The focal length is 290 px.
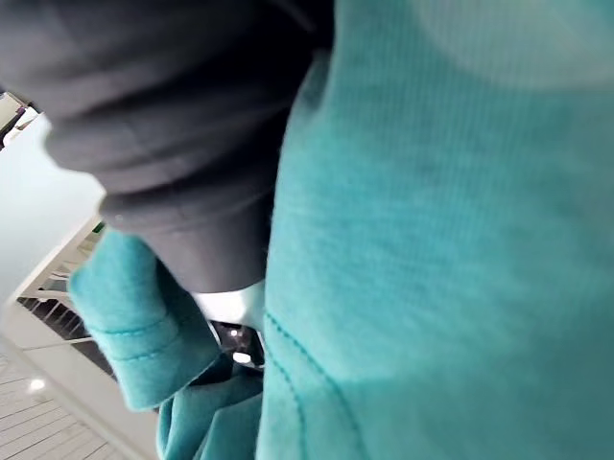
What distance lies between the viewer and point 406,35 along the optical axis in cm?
4.0

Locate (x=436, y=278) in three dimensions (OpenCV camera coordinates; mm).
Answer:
(23, 6, 48)

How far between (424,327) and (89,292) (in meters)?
0.074

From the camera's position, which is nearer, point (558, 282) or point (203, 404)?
point (558, 282)

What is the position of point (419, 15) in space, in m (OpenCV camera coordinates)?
(0.016, -0.030, 0.039)

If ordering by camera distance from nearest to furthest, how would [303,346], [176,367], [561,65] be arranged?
[561,65]
[303,346]
[176,367]

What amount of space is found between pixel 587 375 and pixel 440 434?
2.3 cm

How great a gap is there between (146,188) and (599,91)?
0.072 m

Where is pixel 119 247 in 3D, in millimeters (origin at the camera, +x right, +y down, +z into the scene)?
(-41, 2, 67)

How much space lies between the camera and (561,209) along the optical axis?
0.041 m

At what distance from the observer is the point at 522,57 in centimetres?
3.8

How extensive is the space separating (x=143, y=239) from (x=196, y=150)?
24 millimetres

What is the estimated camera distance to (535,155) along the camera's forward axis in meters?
0.041

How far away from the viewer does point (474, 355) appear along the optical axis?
0.047m

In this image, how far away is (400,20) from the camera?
40 mm

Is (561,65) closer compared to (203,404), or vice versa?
(561,65)

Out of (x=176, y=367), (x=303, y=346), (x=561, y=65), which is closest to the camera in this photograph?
(x=561, y=65)

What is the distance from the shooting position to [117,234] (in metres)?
0.066

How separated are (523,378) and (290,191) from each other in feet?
0.153

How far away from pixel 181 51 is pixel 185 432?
0.099 metres

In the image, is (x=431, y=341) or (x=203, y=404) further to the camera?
(x=203, y=404)

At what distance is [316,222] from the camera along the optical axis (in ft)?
0.166

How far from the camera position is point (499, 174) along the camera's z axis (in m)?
0.042
